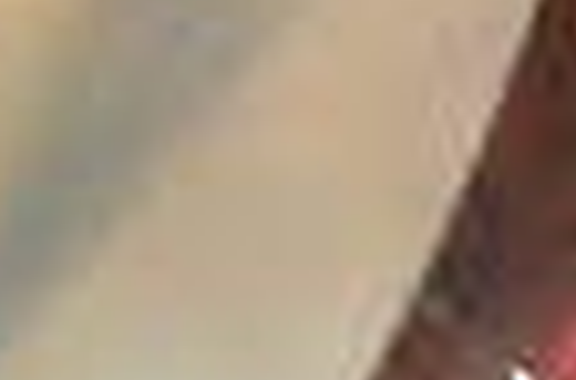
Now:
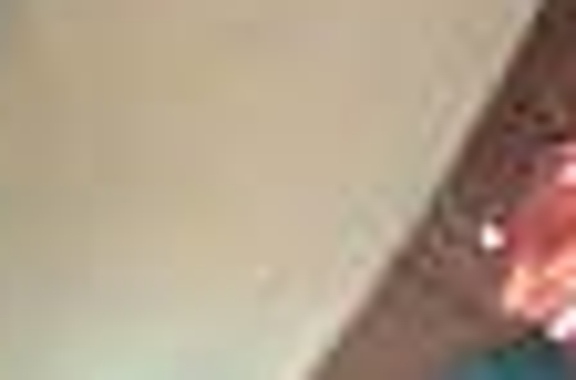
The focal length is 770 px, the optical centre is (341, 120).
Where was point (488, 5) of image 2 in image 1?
out of view
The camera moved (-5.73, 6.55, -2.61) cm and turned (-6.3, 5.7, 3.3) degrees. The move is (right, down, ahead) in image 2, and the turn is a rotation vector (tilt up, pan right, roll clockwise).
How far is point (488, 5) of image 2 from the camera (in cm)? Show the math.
In image 1: out of view, so can't triangulate
Depth by eye ≈ 17.7 cm
